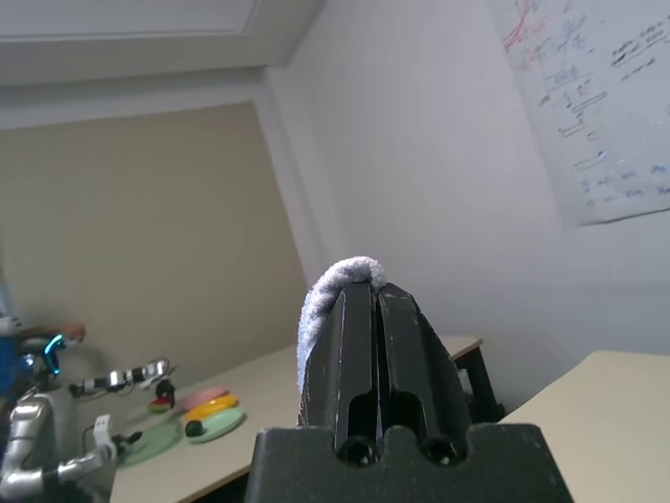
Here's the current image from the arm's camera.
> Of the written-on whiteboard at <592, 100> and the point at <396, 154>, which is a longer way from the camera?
The point at <396, 154>
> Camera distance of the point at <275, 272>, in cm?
226.8 cm
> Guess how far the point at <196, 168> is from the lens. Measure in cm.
214.5 cm
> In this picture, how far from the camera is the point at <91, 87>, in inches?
77.4 in
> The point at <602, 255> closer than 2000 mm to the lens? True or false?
True
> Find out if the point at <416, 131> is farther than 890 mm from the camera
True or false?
True
